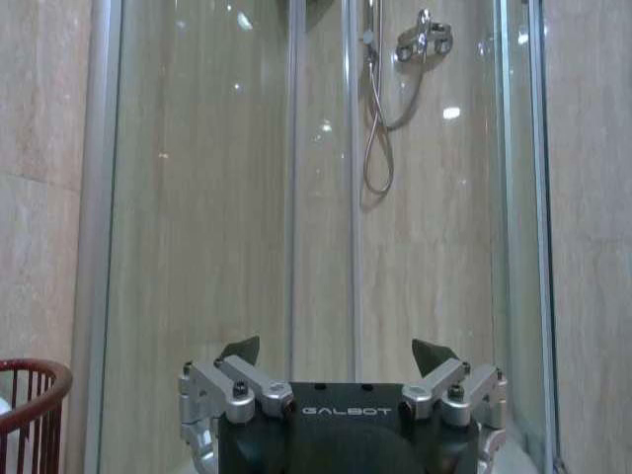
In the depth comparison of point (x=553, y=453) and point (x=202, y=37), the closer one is point (x=553, y=453).
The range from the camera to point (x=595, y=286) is 1.058 meters.
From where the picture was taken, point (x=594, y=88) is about 1.101 meters away.
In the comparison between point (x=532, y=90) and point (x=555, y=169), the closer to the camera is point (x=532, y=90).
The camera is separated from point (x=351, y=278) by 0.595 meters.
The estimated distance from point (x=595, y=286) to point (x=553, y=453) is 0.563 meters.
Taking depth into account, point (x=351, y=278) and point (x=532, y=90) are 0.559 meters apart.
